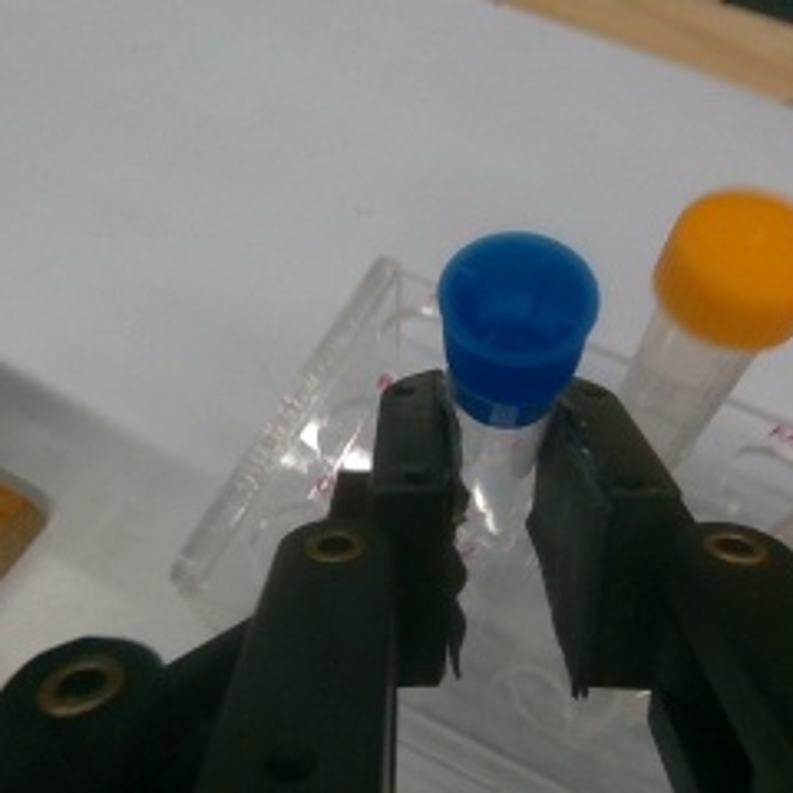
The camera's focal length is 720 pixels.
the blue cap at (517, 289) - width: 1.4 centimeters
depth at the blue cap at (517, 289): 7.2 centimeters
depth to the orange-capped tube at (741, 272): 9.2 centimeters
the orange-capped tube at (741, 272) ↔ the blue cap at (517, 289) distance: 3.8 centimeters
